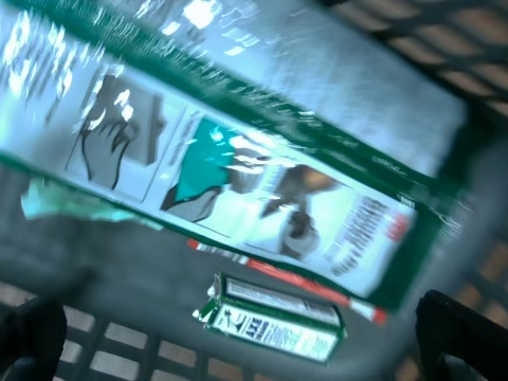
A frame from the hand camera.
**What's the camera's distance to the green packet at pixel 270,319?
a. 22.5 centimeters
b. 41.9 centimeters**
a

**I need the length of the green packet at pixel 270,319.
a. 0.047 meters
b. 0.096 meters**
b

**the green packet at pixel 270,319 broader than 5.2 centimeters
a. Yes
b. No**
b

